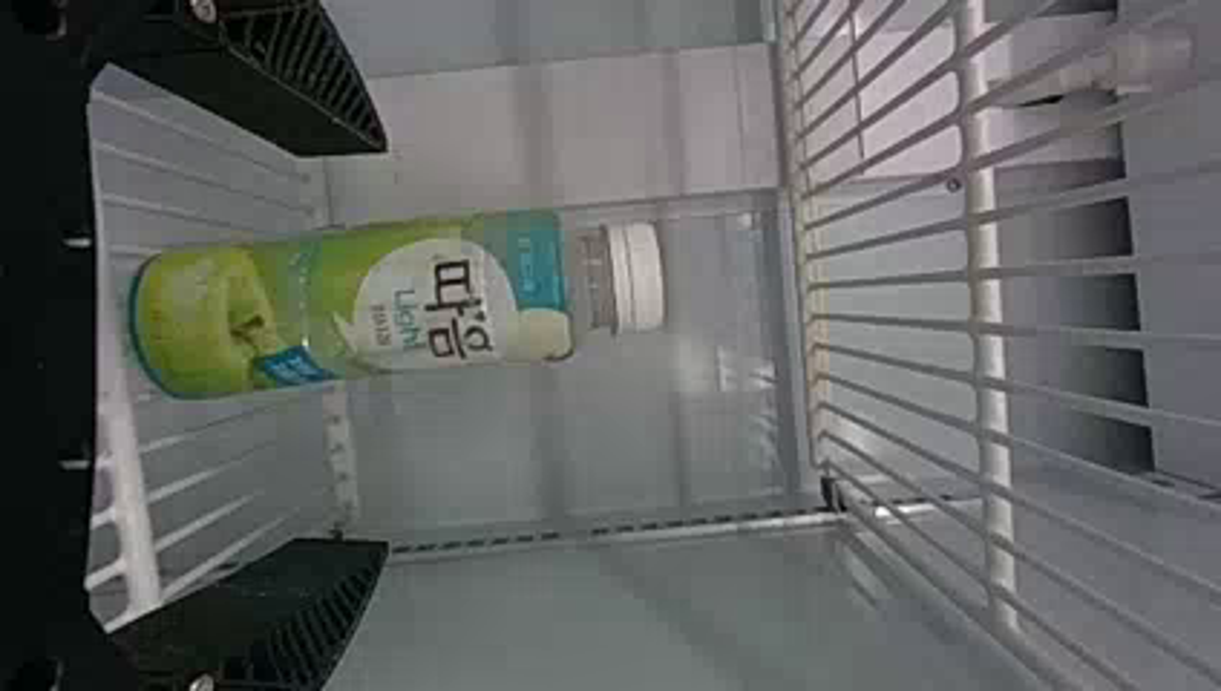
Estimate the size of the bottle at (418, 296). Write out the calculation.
Physical span: about 17.7 cm
Opposite edges: (130, 328), (660, 271)
Span in the image = sqrt((660 - 130)^2 + (328 - 271)^2) = 533 px
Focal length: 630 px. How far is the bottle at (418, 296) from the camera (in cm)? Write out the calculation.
Depth = focal length * physical span / span in the image = 630 * 17.7 / 533 = 20.9 cm
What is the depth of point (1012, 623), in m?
0.21
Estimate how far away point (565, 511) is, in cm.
40.1
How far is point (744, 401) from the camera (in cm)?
39.6
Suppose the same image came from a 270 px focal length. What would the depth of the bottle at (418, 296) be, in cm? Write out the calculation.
Depth = focal length * physical span / span in the image = 270 * 17.7 / 533 = 9.0 cm
